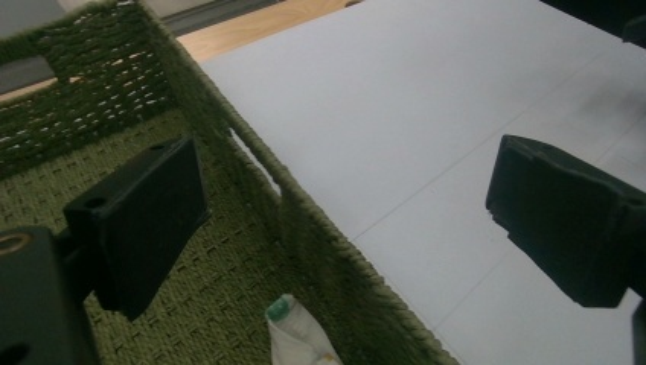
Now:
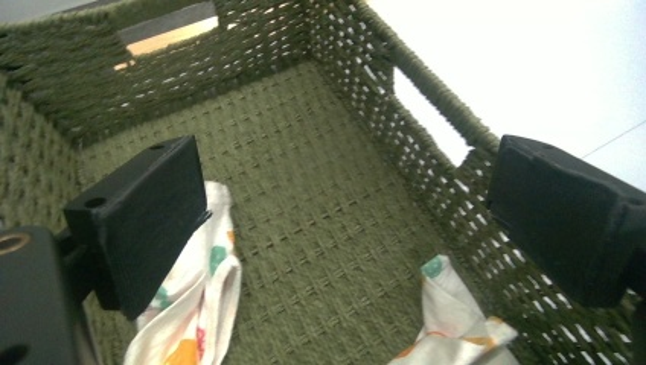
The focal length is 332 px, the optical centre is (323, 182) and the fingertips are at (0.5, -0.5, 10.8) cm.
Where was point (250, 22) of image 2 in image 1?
[97, 74]
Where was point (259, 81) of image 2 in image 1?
[121, 132]
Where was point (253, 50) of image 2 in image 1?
[108, 102]
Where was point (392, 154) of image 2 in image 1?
[249, 194]
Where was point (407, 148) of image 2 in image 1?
[254, 188]
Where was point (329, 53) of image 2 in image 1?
[186, 101]
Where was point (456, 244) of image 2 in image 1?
[312, 279]
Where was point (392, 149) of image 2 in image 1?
[248, 190]
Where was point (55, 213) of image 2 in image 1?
out of view
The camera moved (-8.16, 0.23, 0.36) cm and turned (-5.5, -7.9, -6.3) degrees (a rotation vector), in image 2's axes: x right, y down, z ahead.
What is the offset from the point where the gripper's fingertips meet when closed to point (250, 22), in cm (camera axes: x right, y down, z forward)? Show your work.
Match in image 1: (97, 74)
Lens distortion: small
Without the rotation = (97, 74) rotated by (5.5, 7.9, 6.3) degrees = (165, 26)
Shift in x = 165 - 250 = -85 px
Pixels from centre = 165 - 323 = -158 px
Depth = (focal length * move right - pixels from centre * move ahead) / shift = (332 * (-8.16) - (-158) * 0.36) / (-85) = (-2709.12 - (-56.88)) / (-85) = -2652.24 / (-85) = 31.2 cm
Right of the camera: about -6.9 cm
Down from the camera: about -15.3 cm
Offset = (right, down, depth) - fingertips = (-6.9, -15.3, 31.2) - (0.5, -0.5, 10.8) = (-7.4, -14.8, 20.4) cm
Between the fingers? no
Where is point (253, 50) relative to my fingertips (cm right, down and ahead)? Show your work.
Match in image 1: (108, 102)
Lens distortion: small
Without the rotation = (108, 102) rotated by (5.5, 7.9, 6.3) degrees = (174, 55)
Shift in x = 174 - 253 = -79 px
Pixels from centre = 174 - 323 = -149 px
Depth = (focal length * move right - pixels from centre * move ahead) / shift = (332 * (-8.16) - (-149) * 0.36) / (-79) = (-2709.12 - (-53.64)) / (-79) = -2655.48 / (-79) = 33.6 cm
Right of the camera = (x - centre x) * depth / focal length = (253 - 323) * 33.6 / 332 = -7.1 cm
Down from the camera = (y - centre y) * depth / focal length = (50 - 182) * 33.6 / 332 = -13.4 cm
Offset = (right, down, depth) - fingertips = (-7.1, -13.4, 33.6) - (0.5, -0.5, 10.8) = (-7.6, -12.9, 22.8) cm
Between the fingers? no
